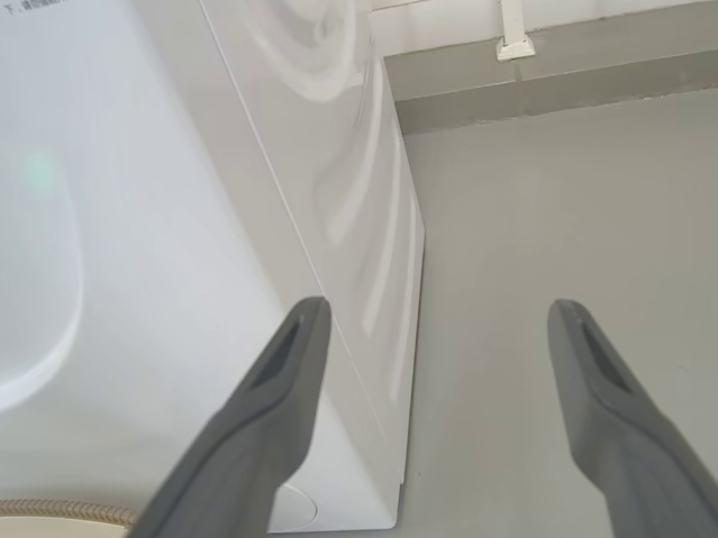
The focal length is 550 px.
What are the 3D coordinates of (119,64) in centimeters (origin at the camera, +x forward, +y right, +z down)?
(22.1, -9.0, -7.7)

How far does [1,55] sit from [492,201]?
0.671 meters

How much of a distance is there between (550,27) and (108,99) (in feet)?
3.526

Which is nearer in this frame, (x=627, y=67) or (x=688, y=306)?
(x=688, y=306)

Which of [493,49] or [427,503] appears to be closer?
[427,503]

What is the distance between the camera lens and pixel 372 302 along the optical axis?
1.537 ft

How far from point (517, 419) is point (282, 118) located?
0.357m

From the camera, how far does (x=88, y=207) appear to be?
270 mm

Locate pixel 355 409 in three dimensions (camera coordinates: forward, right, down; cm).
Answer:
(39.3, -0.2, 9.9)

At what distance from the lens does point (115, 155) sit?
24.8 centimetres

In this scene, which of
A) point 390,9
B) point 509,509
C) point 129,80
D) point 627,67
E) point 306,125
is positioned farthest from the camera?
point 390,9

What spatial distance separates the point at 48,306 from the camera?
344mm

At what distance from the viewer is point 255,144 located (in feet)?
0.936

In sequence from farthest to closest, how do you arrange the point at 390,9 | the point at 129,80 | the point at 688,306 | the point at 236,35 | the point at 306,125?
the point at 390,9
the point at 688,306
the point at 306,125
the point at 236,35
the point at 129,80

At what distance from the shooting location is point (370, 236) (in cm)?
48.6

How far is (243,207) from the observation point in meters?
0.269

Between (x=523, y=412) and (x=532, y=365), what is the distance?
59 mm

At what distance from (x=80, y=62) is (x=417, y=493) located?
42.1 centimetres

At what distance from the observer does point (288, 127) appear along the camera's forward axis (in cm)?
32.9

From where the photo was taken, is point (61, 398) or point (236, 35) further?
point (61, 398)

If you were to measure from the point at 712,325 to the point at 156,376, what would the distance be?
50.9cm

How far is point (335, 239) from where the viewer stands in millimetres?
390

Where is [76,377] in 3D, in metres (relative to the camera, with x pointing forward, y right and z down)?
(0.360, -0.171, 0.067)
